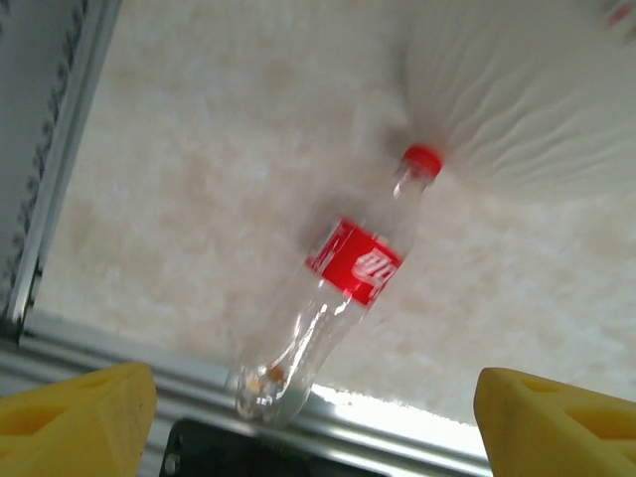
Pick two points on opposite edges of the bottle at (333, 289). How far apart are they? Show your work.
True size ≈ 24.8 cm
Endpoints: (244, 418), (431, 149)
Apparent size = √((431 − 244)² + (418 − 149)²) = 328 px
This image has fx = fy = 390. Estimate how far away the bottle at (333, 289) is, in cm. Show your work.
Depth = focal length × true size / apparent size = 390 × 24.8 / 328 = 29.5 cm
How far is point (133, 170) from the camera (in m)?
0.35
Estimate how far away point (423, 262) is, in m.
0.33
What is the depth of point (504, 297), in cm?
32.7
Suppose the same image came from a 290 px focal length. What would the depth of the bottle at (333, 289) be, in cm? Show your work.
Depth = focal length × true size / apparent size = 290 × 24.8 / 328 = 21.9 cm
